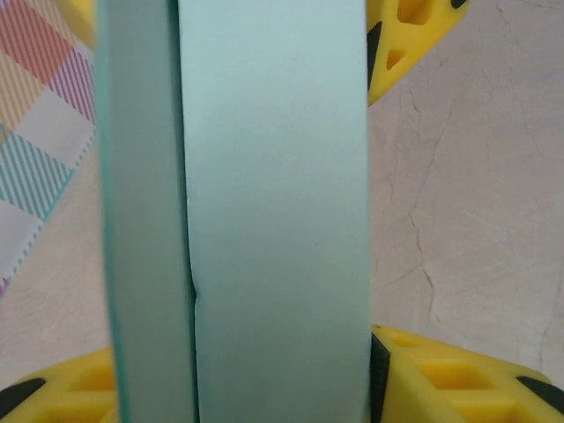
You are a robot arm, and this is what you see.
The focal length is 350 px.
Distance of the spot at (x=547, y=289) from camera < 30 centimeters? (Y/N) Y
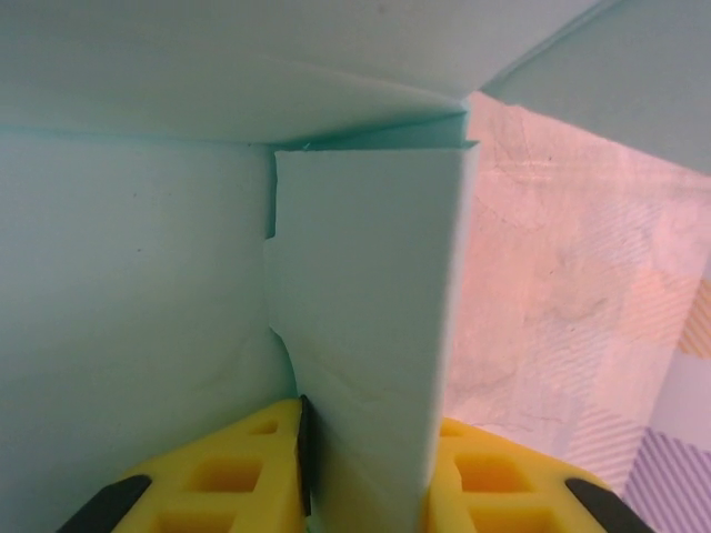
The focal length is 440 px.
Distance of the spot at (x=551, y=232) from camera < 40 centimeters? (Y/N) Y
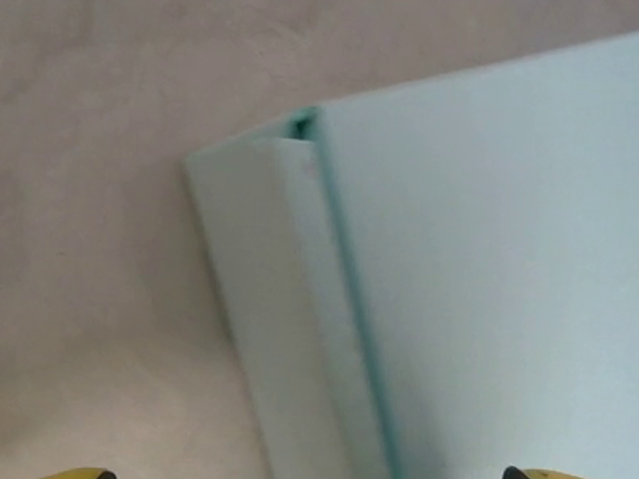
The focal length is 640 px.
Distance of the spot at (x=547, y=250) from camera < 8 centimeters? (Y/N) N
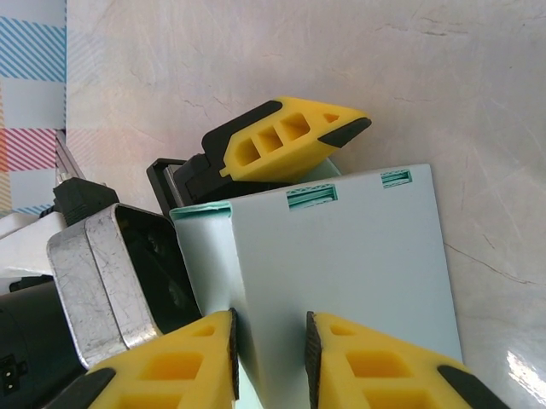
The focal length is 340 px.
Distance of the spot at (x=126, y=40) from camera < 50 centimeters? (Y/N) Y
